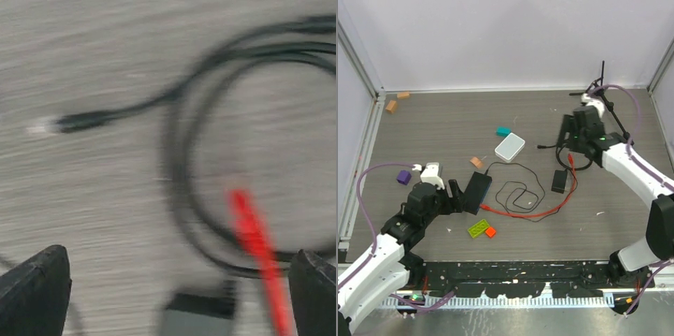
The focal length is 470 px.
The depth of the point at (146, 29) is 283 mm.
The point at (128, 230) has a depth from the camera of 285 mm.
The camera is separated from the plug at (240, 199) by 262 mm.
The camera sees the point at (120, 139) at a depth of 286 mm.
